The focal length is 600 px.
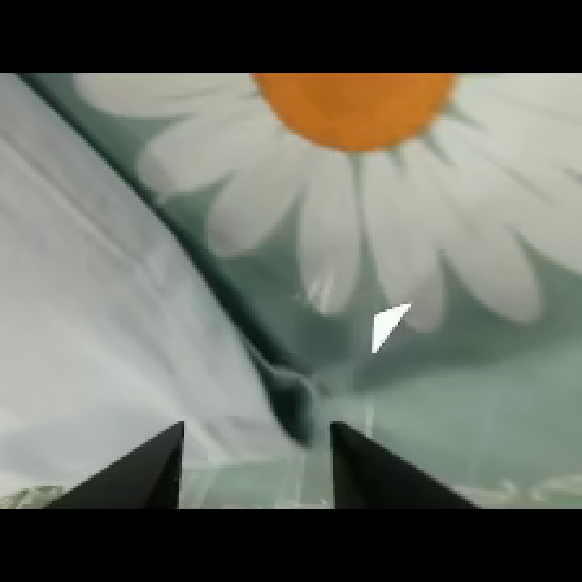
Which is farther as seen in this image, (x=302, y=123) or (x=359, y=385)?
(x=359, y=385)

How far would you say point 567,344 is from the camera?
0.141 m

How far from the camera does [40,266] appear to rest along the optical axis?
18.9cm

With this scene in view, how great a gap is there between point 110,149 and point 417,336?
0.093 m

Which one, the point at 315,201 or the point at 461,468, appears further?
the point at 461,468

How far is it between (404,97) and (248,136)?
0.114ft

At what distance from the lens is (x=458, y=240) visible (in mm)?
132

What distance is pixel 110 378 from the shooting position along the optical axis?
0.207 m

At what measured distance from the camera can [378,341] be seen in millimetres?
164

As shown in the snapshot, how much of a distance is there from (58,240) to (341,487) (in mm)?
113

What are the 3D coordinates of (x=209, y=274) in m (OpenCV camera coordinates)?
(-0.012, -0.014, 0.171)

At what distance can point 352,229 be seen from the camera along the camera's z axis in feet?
0.460

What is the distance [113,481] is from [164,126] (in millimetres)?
85

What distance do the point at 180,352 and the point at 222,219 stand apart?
0.052 meters

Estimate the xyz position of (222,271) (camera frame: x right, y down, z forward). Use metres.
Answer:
(-0.008, -0.014, 0.165)

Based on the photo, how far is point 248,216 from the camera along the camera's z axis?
14.8 centimetres

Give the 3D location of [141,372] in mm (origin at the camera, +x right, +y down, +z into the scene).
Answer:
(-37, 17, 199)

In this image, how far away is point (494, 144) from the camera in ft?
0.375

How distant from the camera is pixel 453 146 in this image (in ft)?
0.386

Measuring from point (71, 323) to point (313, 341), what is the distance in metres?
0.082
